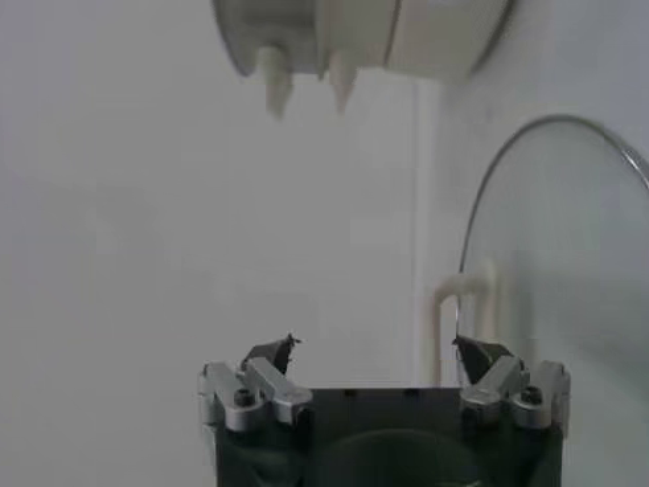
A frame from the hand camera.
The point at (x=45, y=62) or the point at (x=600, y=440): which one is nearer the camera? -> the point at (x=600, y=440)
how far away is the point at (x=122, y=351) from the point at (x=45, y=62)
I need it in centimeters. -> 44.0 cm
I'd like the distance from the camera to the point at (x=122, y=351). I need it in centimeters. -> 66.6 cm
